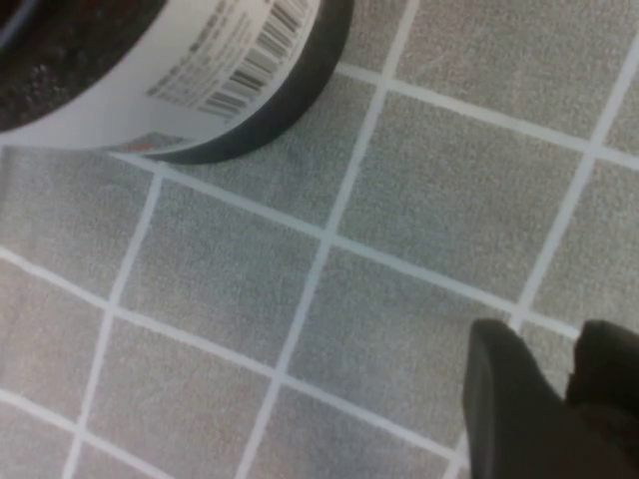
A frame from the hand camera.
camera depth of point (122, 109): 90 millimetres.
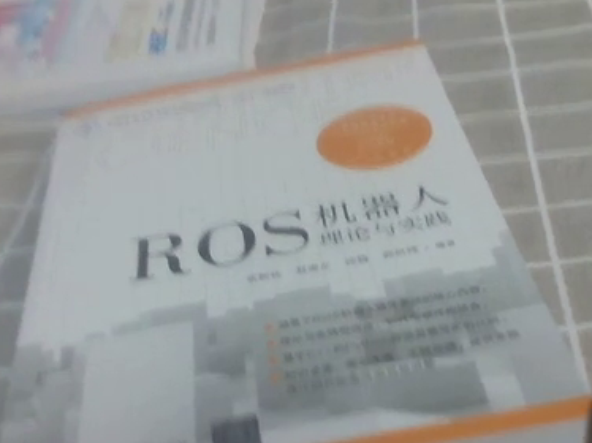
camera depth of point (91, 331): 347 millimetres.
